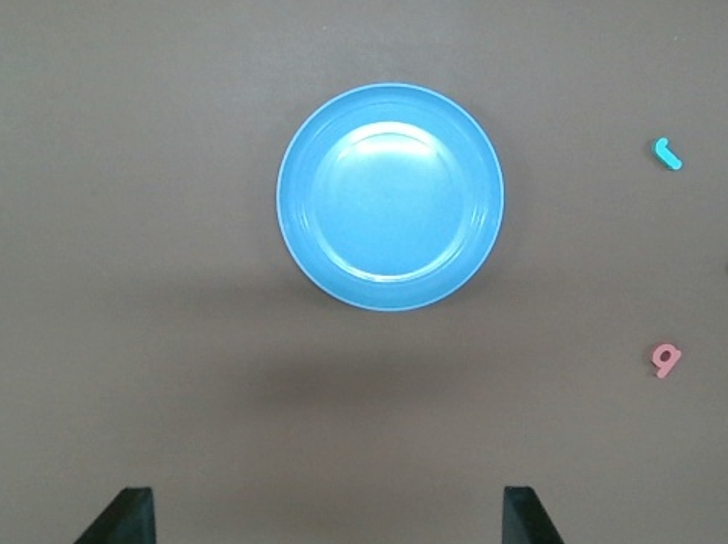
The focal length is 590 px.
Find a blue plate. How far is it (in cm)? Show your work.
Pixel: (391, 174)
Edges: (389, 84), (389, 310)
Size in the image = 310 - 84 = 226 px
Actual size ≈ 19.8 cm
Depth = focal length * actual size / size in the image = 590 * 19.8 / 226 = 51.7 cm
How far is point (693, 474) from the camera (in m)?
0.60
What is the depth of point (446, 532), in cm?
60.1
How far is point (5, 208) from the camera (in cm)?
53.1
